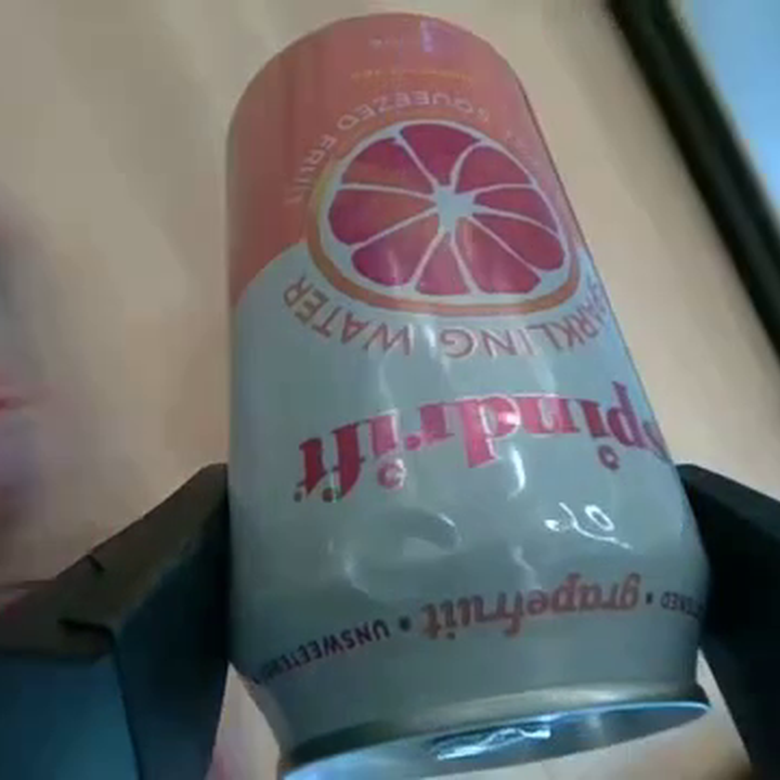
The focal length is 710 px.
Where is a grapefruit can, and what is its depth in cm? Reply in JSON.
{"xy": [460, 391], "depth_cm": 8.4}
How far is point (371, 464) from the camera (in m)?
0.08
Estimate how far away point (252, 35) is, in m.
0.33
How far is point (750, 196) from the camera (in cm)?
36.6
